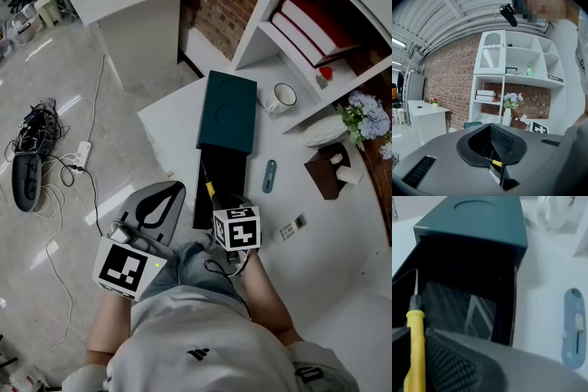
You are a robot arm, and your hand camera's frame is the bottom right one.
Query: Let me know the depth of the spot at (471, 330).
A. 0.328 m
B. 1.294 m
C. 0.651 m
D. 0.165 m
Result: D
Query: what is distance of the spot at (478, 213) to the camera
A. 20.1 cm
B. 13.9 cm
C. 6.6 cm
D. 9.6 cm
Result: A
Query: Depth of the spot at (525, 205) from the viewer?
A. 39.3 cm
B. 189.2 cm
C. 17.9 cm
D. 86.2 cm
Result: A
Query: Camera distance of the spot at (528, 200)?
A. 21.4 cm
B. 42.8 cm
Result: B
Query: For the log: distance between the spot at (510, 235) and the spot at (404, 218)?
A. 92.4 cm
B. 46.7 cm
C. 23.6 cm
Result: A
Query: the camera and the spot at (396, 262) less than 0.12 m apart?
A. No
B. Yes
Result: A
